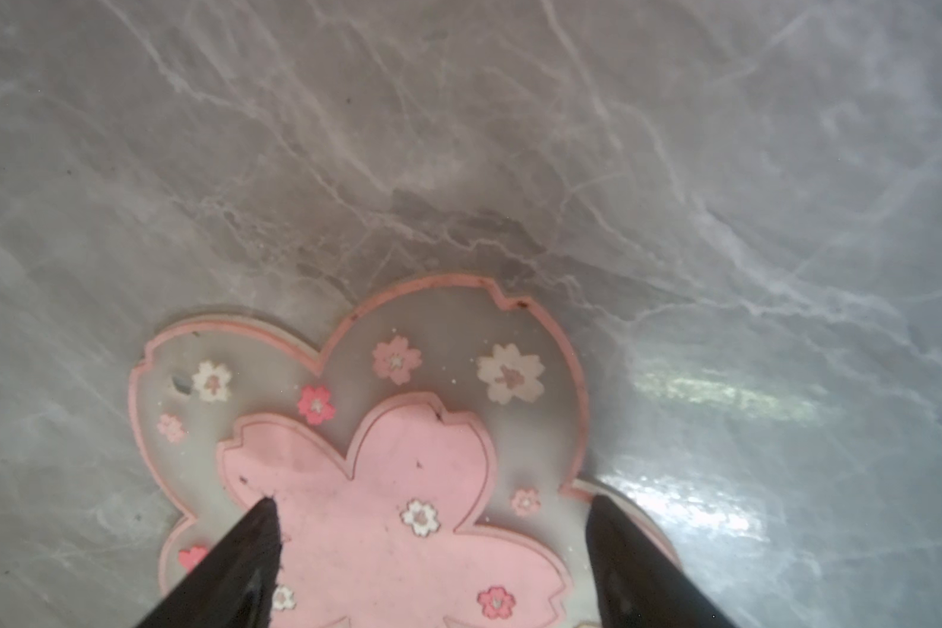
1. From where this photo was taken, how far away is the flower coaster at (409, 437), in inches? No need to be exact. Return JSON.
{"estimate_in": 4}
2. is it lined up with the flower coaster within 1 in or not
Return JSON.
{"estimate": true}
